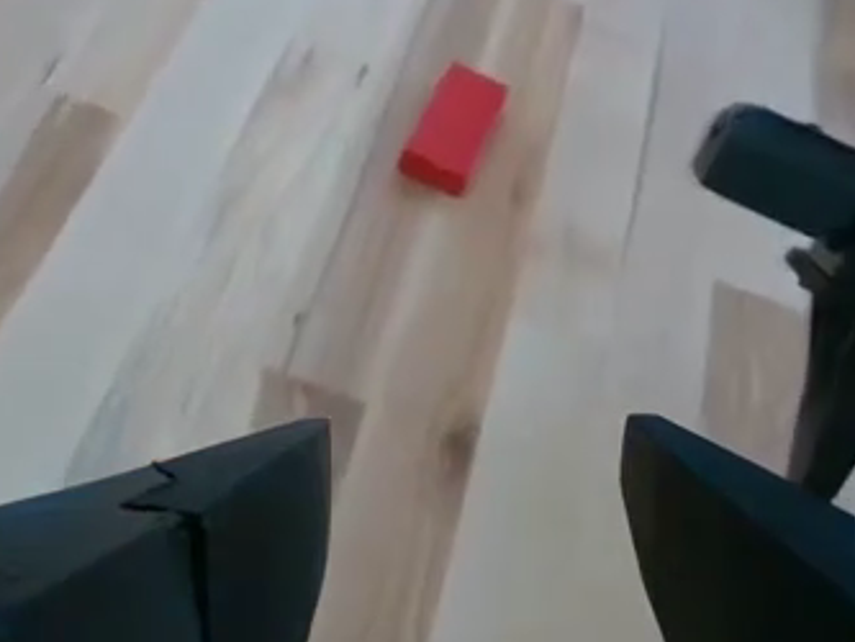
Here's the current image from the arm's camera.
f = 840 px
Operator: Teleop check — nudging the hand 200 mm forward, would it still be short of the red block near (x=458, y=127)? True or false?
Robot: True
